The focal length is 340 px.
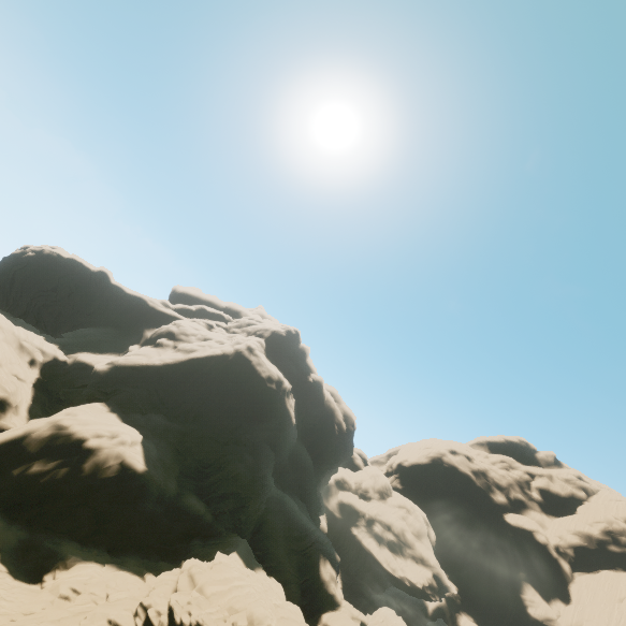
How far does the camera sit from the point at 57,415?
29.3 metres

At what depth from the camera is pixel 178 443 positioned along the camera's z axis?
36760 mm

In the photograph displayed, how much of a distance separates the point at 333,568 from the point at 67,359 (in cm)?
4049

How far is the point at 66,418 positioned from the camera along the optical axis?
28.4 m

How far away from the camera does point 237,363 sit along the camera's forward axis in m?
45.2

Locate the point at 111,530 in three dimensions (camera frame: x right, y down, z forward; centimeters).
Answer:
(-1556, 1697, 2655)

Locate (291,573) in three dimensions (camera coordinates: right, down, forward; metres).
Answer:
(-2.40, 30.06, 38.64)

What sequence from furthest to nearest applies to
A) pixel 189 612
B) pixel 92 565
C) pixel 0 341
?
pixel 0 341, pixel 92 565, pixel 189 612

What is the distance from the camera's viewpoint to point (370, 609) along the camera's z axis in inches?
2858

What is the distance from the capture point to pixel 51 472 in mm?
24492

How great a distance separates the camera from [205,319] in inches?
2330

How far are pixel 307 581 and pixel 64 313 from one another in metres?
47.9

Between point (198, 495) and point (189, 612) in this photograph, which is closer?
point (189, 612)

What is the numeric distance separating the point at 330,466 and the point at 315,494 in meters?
6.36

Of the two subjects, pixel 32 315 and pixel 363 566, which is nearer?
pixel 32 315

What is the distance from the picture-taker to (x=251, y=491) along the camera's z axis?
37.9 metres

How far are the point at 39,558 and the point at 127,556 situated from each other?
21.1 ft

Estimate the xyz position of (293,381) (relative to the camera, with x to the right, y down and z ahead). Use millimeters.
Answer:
(-3227, 12121, 59114)

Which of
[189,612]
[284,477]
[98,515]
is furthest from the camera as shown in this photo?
[284,477]

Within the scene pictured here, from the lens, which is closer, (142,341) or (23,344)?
(23,344)

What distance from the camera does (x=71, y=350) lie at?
39.5 metres

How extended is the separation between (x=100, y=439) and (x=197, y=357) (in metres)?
15.8

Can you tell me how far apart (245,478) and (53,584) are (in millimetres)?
19774
